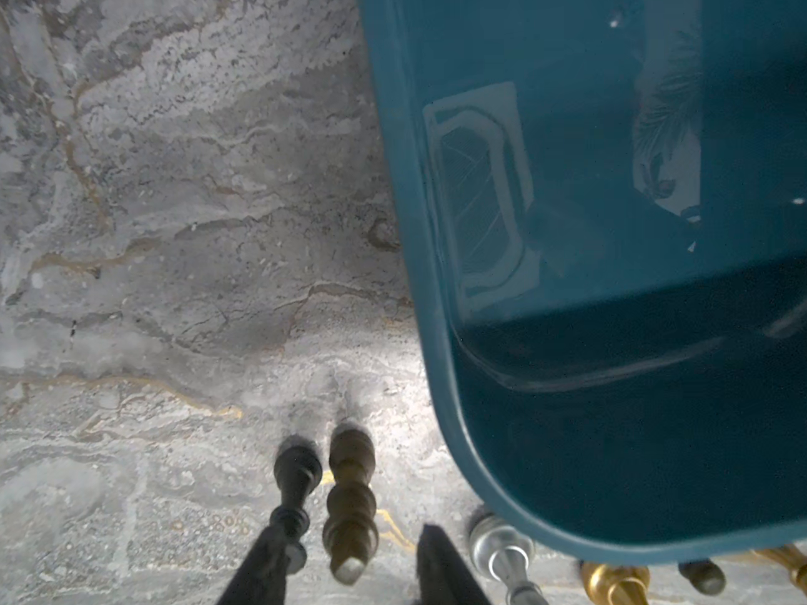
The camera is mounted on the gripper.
how far forward along the approach axis is the storage box located at (672, 453) relative to the finger tips
Report lengths in centimetres.
Answer: 2.5 centimeters
sideways and vertical correction to aim the gripper at the storage box located at (672, 453)?
A. right 8.7 centimeters, up 0.4 centimeters B. left 8.7 centimeters, up 0.4 centimeters
Answer: A.
